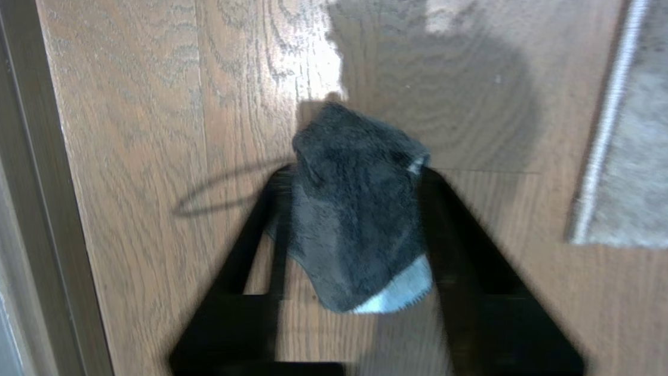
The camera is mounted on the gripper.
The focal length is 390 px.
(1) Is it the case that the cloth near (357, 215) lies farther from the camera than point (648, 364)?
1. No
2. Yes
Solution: 1.
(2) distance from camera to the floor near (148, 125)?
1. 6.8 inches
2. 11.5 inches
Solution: 2.
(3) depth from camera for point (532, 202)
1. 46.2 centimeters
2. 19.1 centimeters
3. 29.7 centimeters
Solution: 3.
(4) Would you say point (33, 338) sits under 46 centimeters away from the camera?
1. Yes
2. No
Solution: 1.
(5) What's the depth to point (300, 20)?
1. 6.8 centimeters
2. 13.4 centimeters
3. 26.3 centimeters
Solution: 3.
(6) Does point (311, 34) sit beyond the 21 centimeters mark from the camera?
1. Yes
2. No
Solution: 1.
